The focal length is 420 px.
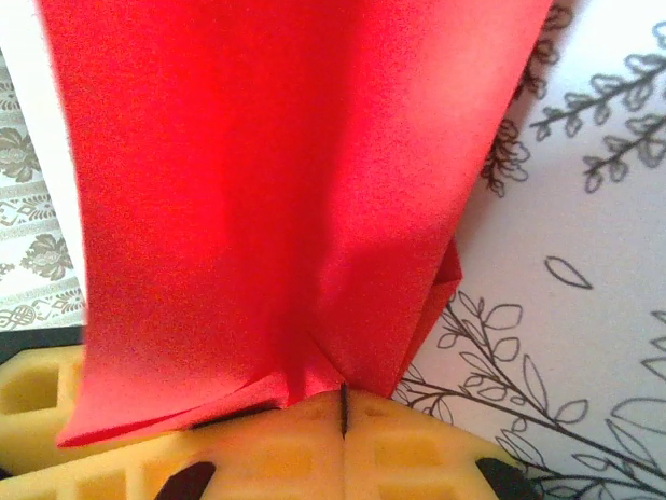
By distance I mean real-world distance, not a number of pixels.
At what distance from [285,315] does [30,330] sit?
0.218 ft

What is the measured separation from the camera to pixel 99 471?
0.071 metres

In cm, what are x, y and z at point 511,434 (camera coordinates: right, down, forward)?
(2.7, 2.8, 6.2)

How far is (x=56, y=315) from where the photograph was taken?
2.026ft

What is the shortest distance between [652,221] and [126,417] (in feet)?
0.251

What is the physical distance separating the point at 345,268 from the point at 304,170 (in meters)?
0.017

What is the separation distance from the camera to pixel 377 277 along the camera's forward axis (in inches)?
2.55

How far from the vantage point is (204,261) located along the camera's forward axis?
5.8cm

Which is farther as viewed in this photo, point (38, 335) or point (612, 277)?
point (38, 335)

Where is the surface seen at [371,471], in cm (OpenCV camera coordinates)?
(0.6, 3.2, 6.0)

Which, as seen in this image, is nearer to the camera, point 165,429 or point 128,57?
point 128,57

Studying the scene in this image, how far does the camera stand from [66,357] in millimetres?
94

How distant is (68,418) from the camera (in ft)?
0.270

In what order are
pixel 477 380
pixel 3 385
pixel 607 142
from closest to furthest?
pixel 607 142 < pixel 477 380 < pixel 3 385

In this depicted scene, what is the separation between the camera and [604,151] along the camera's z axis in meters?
0.042

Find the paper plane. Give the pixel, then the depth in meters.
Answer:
(272, 176), 0.060 meters

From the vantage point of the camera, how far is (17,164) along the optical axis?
21.75 inches

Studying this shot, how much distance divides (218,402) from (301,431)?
1.6 cm
